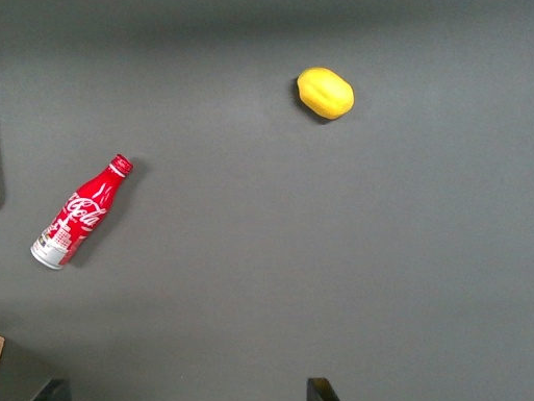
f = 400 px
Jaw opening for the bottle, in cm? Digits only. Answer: 5.2
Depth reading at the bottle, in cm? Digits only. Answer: 54.7
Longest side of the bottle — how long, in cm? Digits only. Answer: 18.8
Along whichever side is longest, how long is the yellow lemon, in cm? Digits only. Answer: 7.9
